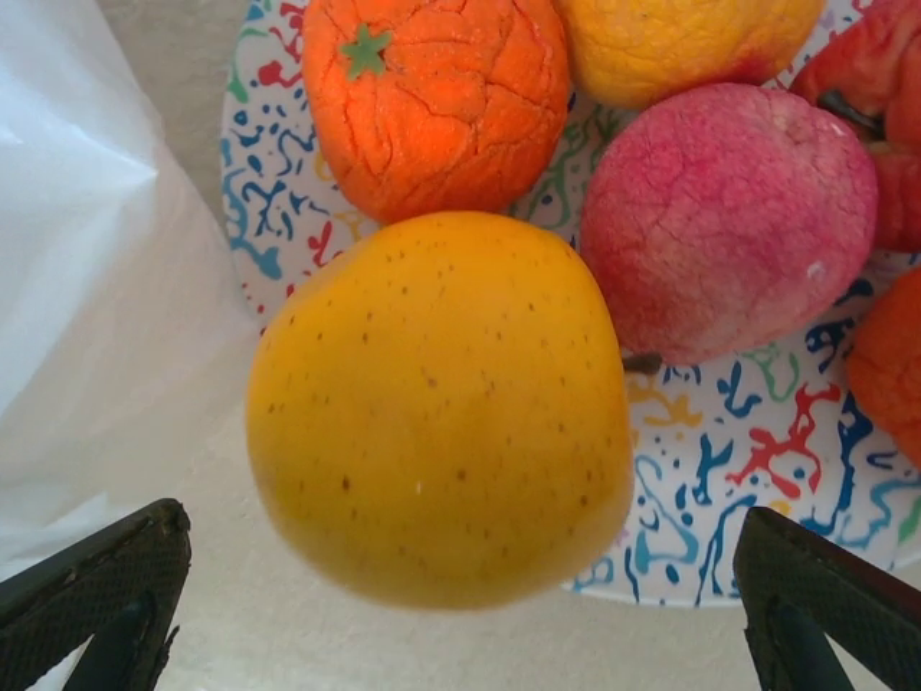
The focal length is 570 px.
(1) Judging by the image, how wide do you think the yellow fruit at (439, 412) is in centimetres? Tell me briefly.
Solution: 6.3 cm
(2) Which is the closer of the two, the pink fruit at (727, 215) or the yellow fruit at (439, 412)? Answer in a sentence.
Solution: That's the yellow fruit.
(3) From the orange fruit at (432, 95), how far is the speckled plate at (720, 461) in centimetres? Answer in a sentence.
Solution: That's roughly 11.8 cm.
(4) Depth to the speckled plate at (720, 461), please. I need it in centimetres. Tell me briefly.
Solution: Somewhere near 15.2 cm.
